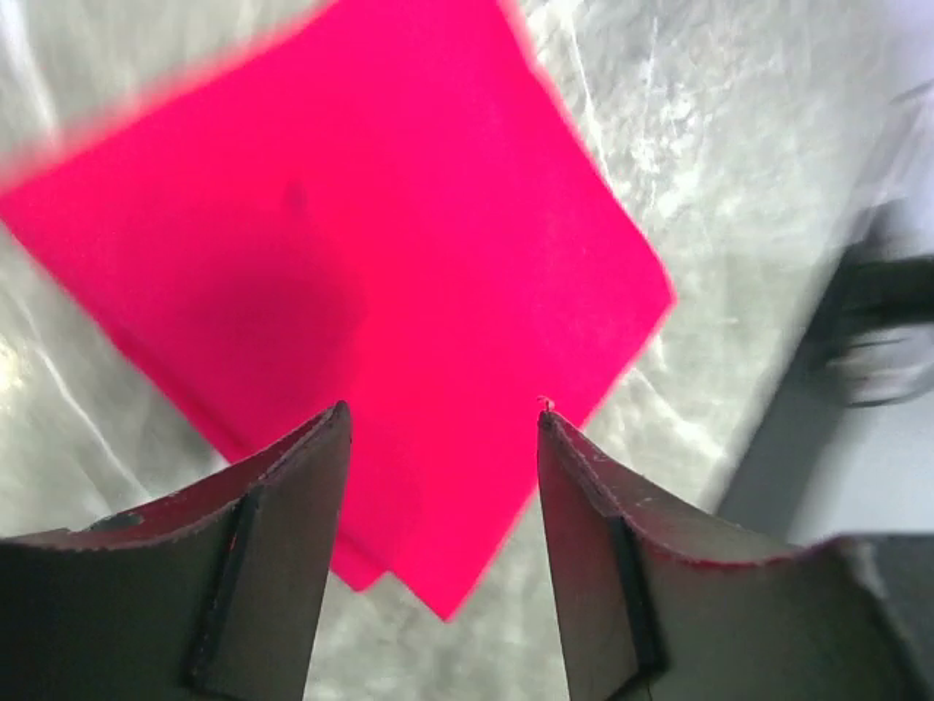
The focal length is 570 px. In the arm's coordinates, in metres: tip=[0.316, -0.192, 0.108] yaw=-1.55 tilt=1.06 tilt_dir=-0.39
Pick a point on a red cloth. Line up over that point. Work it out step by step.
Red cloth: at (368, 219)
Spot straight below the gripper: (304, 404)
Offset right in the image: about 0.018 m
Offset up in the image: about 0.075 m
Image right, in the arm's axes = (cos(yaw), sin(yaw)) = (cos(-1.55), sin(-1.55)) = (0.021, -1.000)
Image up, in the arm's axes = (-sin(yaw), cos(yaw)) = (1.000, 0.021)
Move = offset right * image right + offset up * image up = 0.018 * (0.021, -1.000) + 0.075 * (1.000, 0.021) = (0.075, -0.016) m
New position = tip + move = (0.316, -0.192) + (0.075, -0.016) = (0.391, -0.208) m
Distance to move = sqrt(0.075^2 + (-0.016)^2) = 0.077 m
Already lined up (within 0.02 m)? 0.077 >= 0.02, so no
